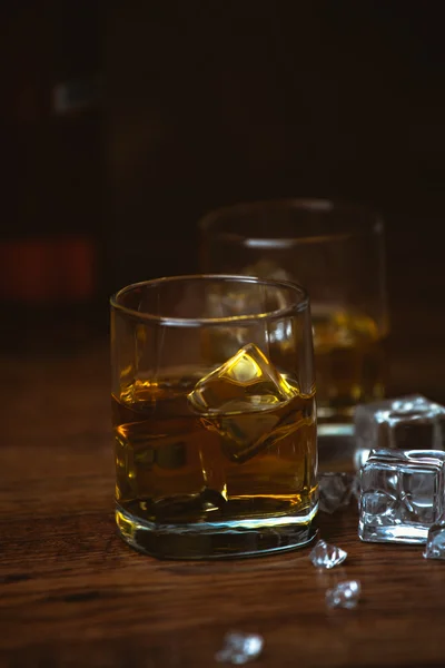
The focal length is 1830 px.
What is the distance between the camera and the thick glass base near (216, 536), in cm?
72.7 cm
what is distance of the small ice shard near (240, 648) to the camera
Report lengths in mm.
661 mm
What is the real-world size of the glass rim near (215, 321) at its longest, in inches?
3.1 in
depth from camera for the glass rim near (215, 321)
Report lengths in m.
0.706 m
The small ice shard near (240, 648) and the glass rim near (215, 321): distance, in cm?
12.7 cm
